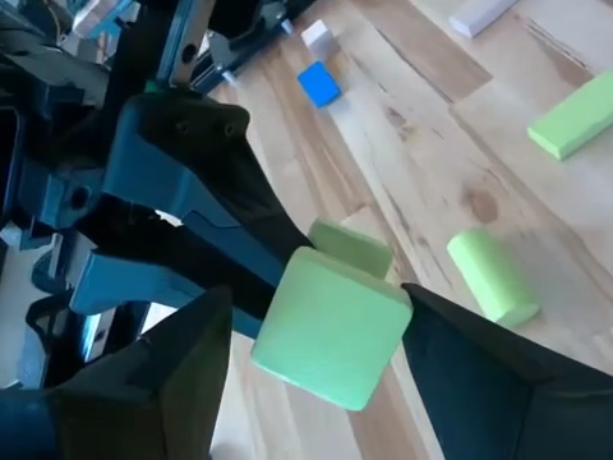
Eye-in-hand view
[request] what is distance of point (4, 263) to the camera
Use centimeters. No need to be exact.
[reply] 310 centimeters
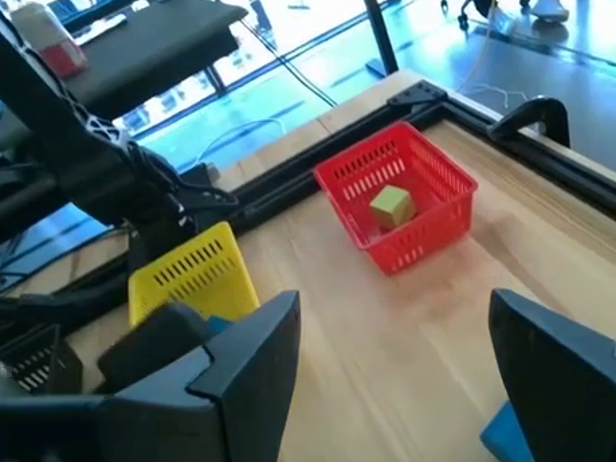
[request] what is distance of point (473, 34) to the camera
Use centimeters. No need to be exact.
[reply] 270 centimeters
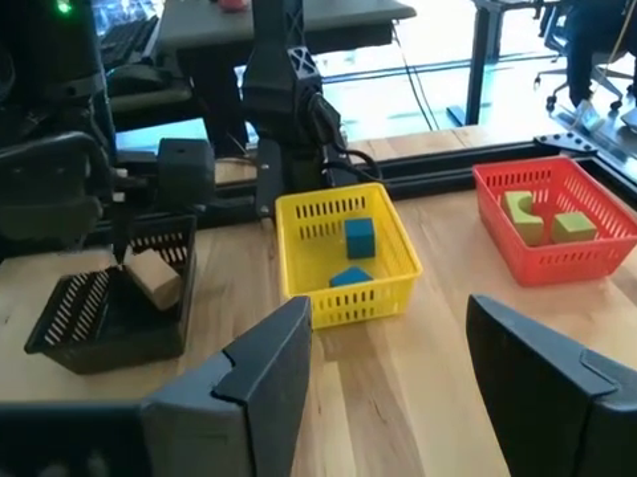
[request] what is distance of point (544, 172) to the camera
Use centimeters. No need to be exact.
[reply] 47 centimeters
